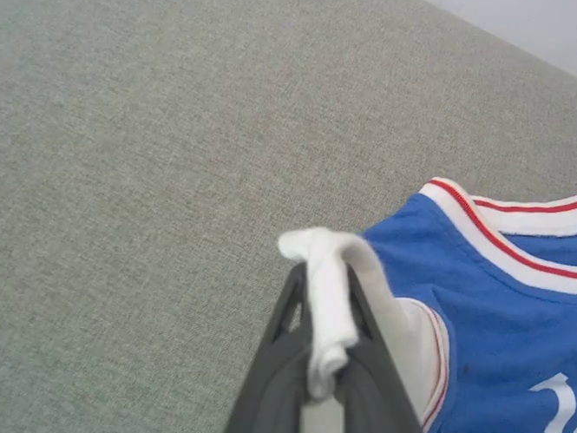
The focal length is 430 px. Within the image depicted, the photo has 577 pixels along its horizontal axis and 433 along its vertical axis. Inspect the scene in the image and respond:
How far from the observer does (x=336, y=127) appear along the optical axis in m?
0.265

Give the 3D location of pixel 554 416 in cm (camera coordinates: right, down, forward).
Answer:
(12.4, 9.4, 18.7)

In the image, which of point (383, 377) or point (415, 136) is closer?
point (383, 377)

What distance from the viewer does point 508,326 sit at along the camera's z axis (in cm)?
20.5

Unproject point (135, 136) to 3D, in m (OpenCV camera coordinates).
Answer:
(-0.083, -0.044, 0.245)

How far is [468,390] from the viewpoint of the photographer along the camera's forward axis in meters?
0.191

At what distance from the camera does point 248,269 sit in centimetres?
21.1

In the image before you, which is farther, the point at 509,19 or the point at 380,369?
the point at 509,19

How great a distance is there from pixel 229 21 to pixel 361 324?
0.945 feet

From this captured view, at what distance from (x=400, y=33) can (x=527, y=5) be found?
10.18 inches

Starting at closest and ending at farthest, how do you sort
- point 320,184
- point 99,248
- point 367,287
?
point 367,287
point 99,248
point 320,184

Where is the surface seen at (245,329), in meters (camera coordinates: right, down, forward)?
(-0.019, 0.051, 0.199)

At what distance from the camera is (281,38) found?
0.310 m

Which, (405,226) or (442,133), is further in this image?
(442,133)

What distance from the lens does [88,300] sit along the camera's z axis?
201mm

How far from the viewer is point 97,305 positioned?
200 millimetres

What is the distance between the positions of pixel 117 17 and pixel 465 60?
0.268m

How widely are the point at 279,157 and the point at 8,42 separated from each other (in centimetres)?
18.8

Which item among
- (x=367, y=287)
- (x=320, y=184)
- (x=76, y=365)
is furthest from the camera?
(x=320, y=184)

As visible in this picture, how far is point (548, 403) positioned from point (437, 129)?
17.4cm

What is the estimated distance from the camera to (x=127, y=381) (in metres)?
0.188

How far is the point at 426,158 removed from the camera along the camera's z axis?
0.860 ft

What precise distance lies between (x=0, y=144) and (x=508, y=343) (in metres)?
0.278
